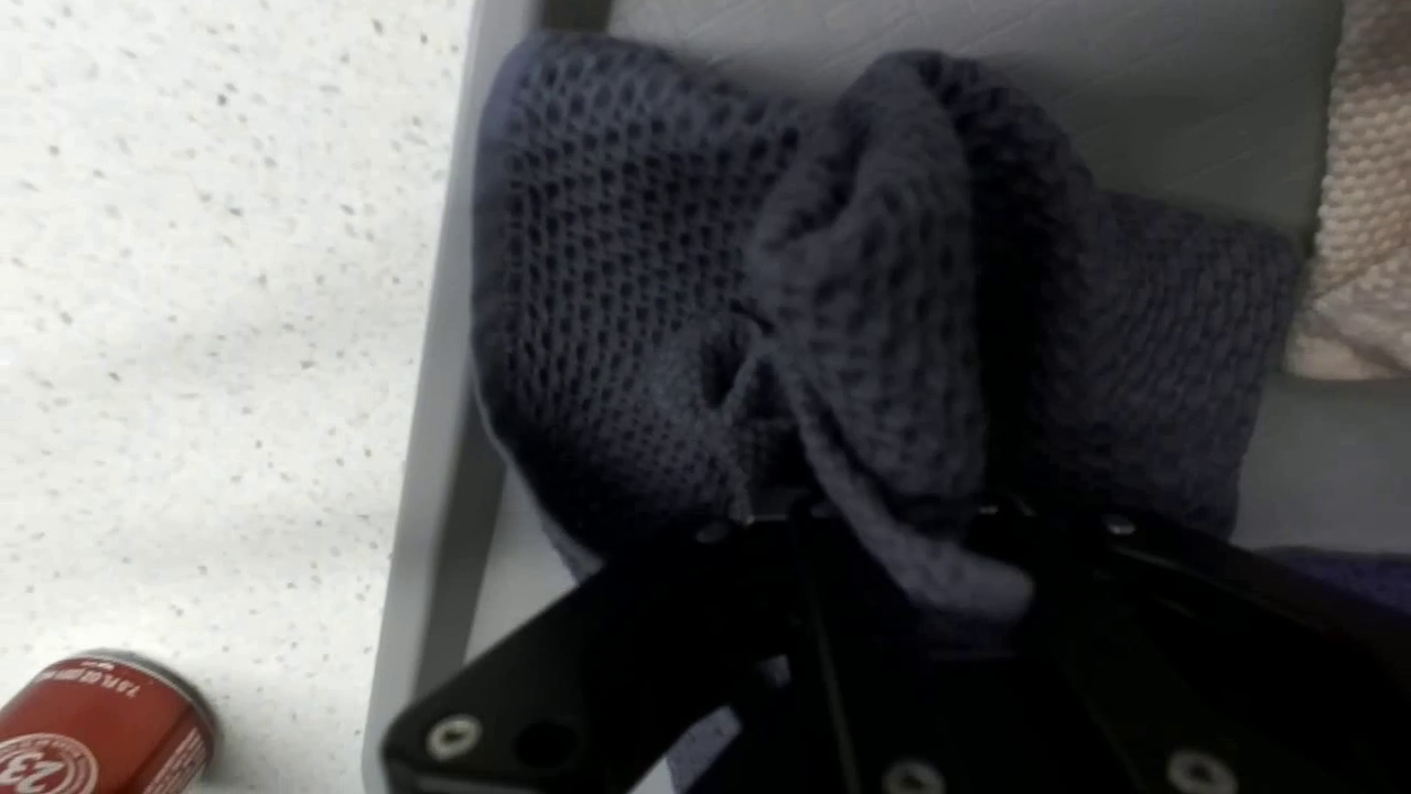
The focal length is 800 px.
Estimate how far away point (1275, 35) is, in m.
0.143
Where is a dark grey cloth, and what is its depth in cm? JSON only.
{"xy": [840, 296], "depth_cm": 11.1}
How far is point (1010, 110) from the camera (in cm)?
12.9
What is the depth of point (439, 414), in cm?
17.5
